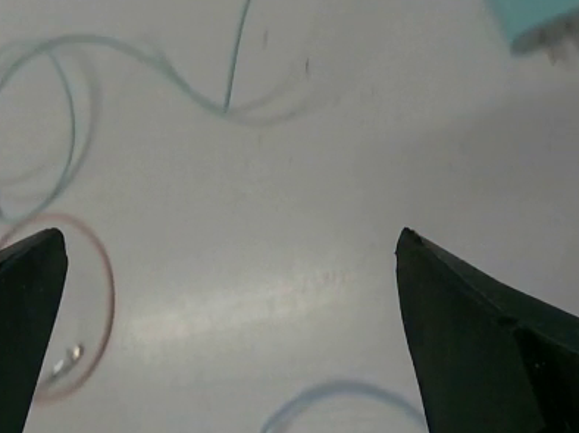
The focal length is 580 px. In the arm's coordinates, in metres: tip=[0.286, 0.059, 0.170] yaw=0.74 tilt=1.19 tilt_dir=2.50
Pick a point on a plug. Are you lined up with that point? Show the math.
Plug: pixel (545, 0)
Going straight down, the gripper lands at: (384, 289)
Offset right in the picture ≈ 0.090 m
Offset up in the picture ≈ 0.132 m
Picture right, in the arm's axes = (cos(yaw), sin(yaw)) = (cos(0.74), sin(0.74)) = (0.738, 0.674)
Picture up, in the arm's axes = (-sin(yaw), cos(yaw)) = (-0.674, 0.738)
Move = offset right × picture right + offset up × picture up = 0.090 × (0.738, 0.674) + 0.132 × (-0.674, 0.738) = (-0.023, 0.158) m
Target = tip + move = (0.286, 0.059) + (-0.023, 0.158) = (0.263, 0.217) m
Distance to move = √((-0.023)² + 0.158²) = 0.160 m
Lined up (within 0.02 m)? 0.160 ≥ 0.02, so no
